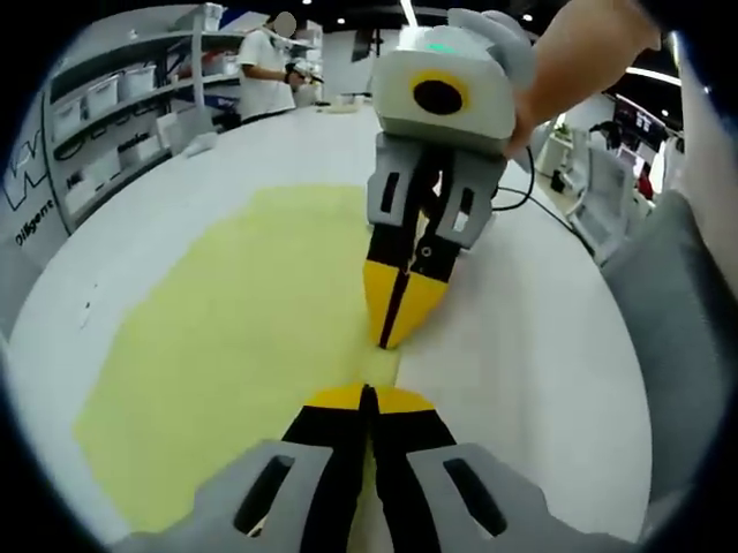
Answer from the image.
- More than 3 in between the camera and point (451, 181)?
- yes
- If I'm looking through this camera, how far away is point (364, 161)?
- 386 mm
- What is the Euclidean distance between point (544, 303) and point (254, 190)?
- 366 mm
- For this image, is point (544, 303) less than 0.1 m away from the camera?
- no
